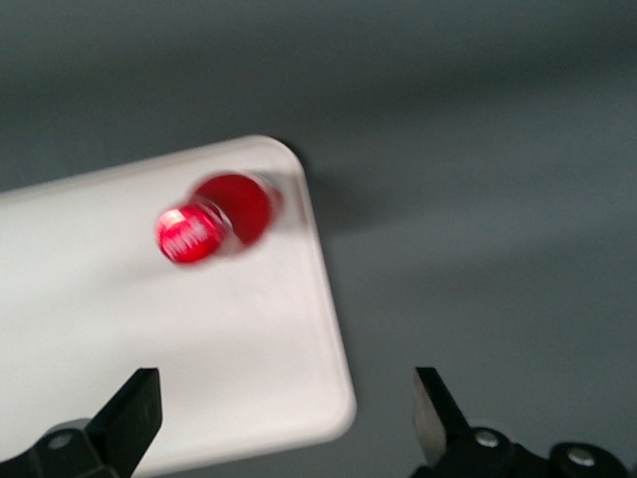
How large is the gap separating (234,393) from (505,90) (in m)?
0.34

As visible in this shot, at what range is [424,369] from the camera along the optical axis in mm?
132

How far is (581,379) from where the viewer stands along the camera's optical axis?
1.268ft

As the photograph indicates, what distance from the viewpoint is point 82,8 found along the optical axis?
327 mm

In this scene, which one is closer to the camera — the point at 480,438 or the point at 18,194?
the point at 480,438

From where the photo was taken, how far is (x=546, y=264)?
36.9cm

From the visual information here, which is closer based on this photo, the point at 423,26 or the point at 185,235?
the point at 185,235

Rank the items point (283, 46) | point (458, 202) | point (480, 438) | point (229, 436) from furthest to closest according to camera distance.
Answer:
point (229, 436) → point (458, 202) → point (283, 46) → point (480, 438)

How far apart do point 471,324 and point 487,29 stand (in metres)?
0.24

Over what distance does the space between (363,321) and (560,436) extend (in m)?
0.21

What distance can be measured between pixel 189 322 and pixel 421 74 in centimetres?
28.2

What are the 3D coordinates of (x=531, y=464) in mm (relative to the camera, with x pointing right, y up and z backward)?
(47, -50, -96)

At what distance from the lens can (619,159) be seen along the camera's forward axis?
1.168 feet

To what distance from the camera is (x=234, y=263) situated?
1.184 ft

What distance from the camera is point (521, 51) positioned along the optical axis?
340 mm

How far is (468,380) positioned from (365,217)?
6.80 inches

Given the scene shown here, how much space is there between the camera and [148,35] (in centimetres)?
33.1

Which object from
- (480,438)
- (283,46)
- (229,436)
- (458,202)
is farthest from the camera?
(229,436)

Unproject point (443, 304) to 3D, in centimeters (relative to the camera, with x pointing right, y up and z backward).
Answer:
(10.7, -5.6, -37.2)

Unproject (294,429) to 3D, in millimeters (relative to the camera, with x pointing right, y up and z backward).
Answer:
(-22, -170, -385)

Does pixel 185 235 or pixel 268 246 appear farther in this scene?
pixel 268 246

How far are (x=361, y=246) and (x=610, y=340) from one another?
237 mm

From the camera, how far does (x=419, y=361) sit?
38.0 centimetres
